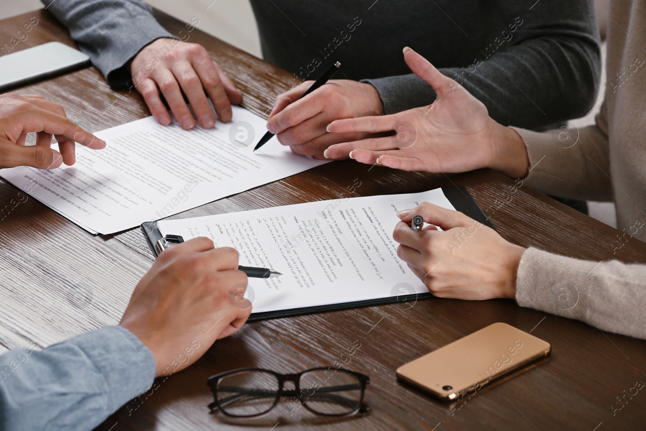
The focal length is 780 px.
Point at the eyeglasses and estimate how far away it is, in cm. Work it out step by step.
Position in the image: (270, 390)
Opposite edges: (212, 392), (364, 392)
Apparent size = 364 − 212 = 152 px
Actual size ≈ 11.7 cm
Distance = focal length × actual size ÷ apparent size = 780 × 11.7 ÷ 152 = 60.0 cm
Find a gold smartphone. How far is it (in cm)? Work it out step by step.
Position in the image: (473, 360)
Opposite edges: (397, 377), (547, 342)
Apparent size = √((547 − 397)² + (377 − 342)²) = 154 px
Actual size ≈ 12.4 cm
Distance = focal length × actual size ÷ apparent size = 780 × 12.4 ÷ 154 = 62.8 cm
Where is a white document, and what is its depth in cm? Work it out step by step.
Position in the image: (315, 248)
Opposite edges: (160, 230), (452, 207)
Apparent size = √((452 − 160)² + (230 − 207)²) = 293 px
Actual size ≈ 27.6 cm
Distance = focal length × actual size ÷ apparent size = 780 × 27.6 ÷ 293 = 73.5 cm
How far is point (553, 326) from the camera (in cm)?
67.7
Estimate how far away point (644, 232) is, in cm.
89.8
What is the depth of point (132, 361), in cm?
60.0
